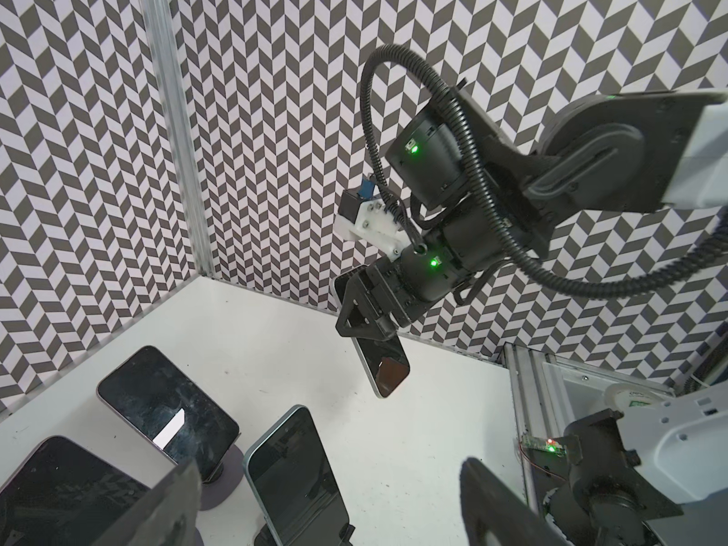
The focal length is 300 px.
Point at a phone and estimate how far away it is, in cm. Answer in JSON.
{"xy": [150, 393], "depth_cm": 33.1}
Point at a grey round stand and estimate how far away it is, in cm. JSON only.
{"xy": [216, 492], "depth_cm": 37.4}
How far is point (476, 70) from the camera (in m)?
0.43
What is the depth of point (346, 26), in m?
0.46
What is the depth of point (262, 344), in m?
0.57
